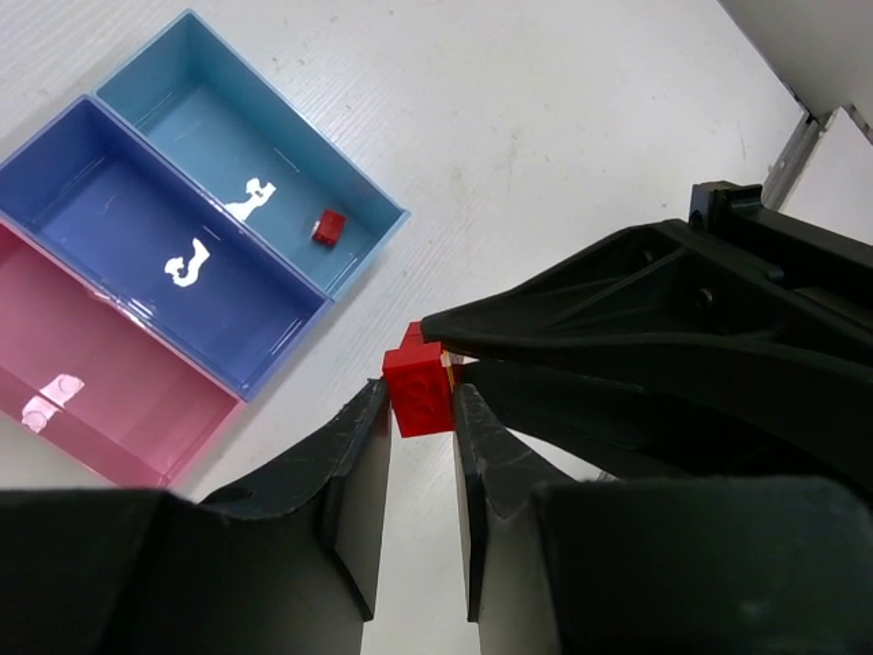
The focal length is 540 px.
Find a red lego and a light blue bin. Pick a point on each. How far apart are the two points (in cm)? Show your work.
Red lego: at (329, 228), depth ≈ 36.7 cm
Light blue bin: at (198, 103), depth ≈ 35.3 cm
Gap in the image plane ≈ 11.8 cm
Depth gap = 36.7 - 35.3 = 1.4 cm
Distance = √(gap in the image plane² + depth gap²) = √(11.8² + 1.4²) = 11.9 cm
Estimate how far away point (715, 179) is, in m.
0.53
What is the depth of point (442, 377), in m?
0.14
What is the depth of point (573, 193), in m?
0.47
